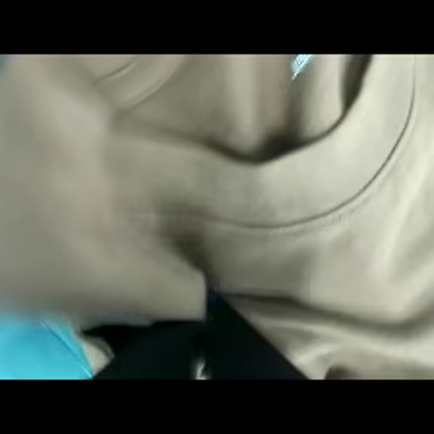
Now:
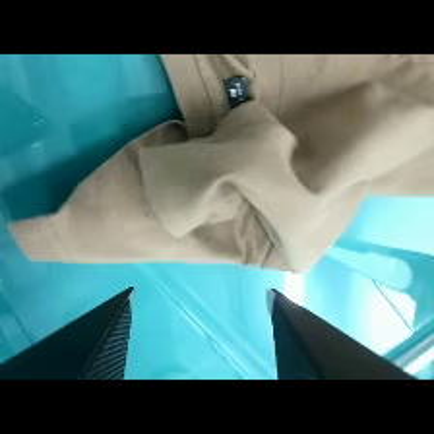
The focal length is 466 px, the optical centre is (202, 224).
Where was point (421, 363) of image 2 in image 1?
out of view
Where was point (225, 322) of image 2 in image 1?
out of view
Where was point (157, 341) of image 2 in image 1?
out of view
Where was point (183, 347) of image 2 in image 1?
out of view
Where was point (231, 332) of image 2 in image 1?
out of view
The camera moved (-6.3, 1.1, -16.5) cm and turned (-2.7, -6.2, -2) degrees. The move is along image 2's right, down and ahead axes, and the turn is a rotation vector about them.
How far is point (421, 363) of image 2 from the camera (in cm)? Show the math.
Match in image 1: out of view, so can't triangulate
Depth ≈ 58.5 cm
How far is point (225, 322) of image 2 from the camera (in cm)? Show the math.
Match in image 1: out of view, so can't triangulate
Depth ≈ 37.5 cm
